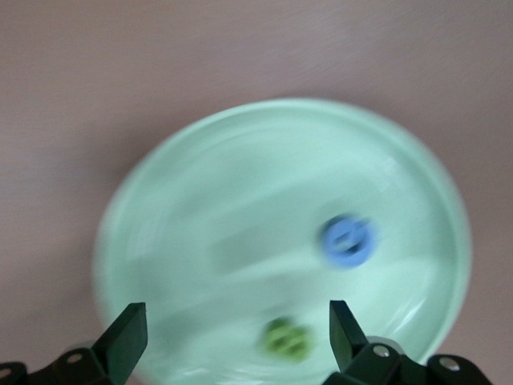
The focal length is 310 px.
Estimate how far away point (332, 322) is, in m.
0.142
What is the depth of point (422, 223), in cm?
17.0
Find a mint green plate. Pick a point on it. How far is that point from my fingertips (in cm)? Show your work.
Where the fingertips would meet: pixel (237, 306), depth ≈ 16.4 cm
Mint green plate: pixel (240, 176), depth ≈ 17.1 cm
Ahead = object depth − fingertip depth = 17.1 − 16.4 = 0.7 cm
Right of the fingertips ≈ 0.1 cm
Down from the fingertips ≈ -6.9 cm
Straight-line distance = √(ahead² + right² + down²) = √(0.7² + 0.1² + (-6.9)²) = 6.9 cm
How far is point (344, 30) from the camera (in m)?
0.156
